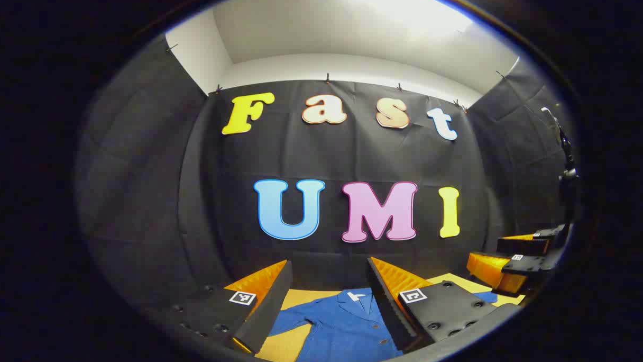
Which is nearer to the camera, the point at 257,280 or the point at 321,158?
the point at 257,280

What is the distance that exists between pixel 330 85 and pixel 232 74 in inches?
37.27

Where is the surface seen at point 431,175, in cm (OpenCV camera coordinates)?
(60.9, -3.8, 79.6)

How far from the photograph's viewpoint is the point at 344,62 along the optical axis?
43.47 inches

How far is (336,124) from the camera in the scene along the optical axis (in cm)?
86.3

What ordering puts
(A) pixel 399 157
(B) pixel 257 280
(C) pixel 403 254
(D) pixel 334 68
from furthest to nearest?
(D) pixel 334 68 > (A) pixel 399 157 > (C) pixel 403 254 > (B) pixel 257 280

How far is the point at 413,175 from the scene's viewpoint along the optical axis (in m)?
0.798

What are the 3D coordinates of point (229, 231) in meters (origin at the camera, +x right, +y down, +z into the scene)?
(-0.479, 0.286, 0.745)

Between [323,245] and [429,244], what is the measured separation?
56.2 cm

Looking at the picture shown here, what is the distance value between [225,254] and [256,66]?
1.643 m

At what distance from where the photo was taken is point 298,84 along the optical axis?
3.102 ft

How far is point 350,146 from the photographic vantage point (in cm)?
83.1

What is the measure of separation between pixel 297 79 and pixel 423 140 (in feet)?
3.312

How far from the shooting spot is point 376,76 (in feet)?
3.549

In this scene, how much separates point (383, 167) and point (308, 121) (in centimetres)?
48.3

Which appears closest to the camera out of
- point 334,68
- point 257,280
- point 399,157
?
point 257,280

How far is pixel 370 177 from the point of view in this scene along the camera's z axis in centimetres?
79.6

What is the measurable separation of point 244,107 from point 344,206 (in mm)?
894

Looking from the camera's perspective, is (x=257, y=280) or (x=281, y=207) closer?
(x=257, y=280)

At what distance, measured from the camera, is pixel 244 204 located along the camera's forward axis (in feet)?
2.525

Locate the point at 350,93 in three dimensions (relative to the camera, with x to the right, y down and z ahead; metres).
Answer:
(0.179, -0.637, 0.945)

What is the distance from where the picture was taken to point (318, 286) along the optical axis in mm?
697

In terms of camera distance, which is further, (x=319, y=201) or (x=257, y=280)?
(x=319, y=201)
